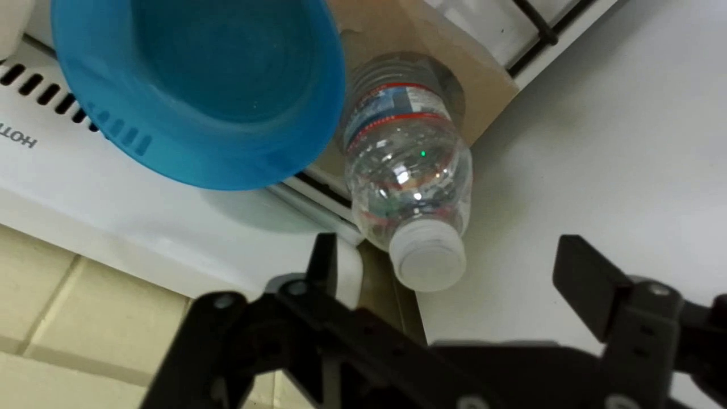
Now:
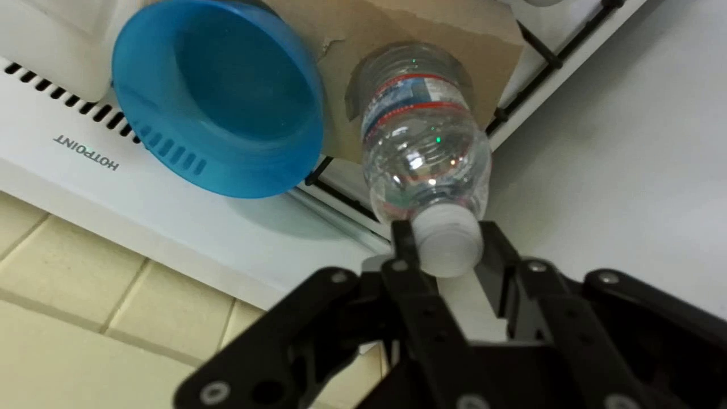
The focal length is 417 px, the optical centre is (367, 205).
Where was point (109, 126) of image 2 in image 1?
[22, 92]
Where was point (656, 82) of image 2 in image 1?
[649, 63]
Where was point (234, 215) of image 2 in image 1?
[187, 202]
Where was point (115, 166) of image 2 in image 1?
[31, 142]
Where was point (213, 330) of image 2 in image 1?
[163, 337]
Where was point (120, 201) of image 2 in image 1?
[40, 187]
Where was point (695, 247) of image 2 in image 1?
[693, 240]
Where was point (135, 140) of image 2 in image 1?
[58, 109]
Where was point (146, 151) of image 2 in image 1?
[74, 125]
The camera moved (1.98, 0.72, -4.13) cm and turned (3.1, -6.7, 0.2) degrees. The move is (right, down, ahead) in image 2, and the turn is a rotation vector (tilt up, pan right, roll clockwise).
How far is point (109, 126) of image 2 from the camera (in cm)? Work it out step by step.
Same point in image 1: (22, 92)
Lens distortion: small
With the camera's turn undone = (22, 92) rotated by (-3.1, 6.7, -0.2) degrees = (100, 125)
Shift in x = 100 − 109 = -9 px, too small to triangulate
Estimated depth ≈ 35.5 cm
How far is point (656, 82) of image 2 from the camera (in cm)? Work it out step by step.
Same point in image 1: (649, 63)
Lens distortion: small
With the camera's turn undone = (649, 63) rotated by (-3.1, 6.7, -0.2) degrees = (720, 75)
Shift in x = 720 − 656 = 64 px
Pixels from centre = 720 − 367 = 353 px
Depth = (focal length × move right − pixels from centre × move ahead) / shift = (417 × 1.98 − 353 × (-4.13)) / 64 = (825.66 − (-1457.89)) / 64 = 2283.55 / 64 = 35.7 cm
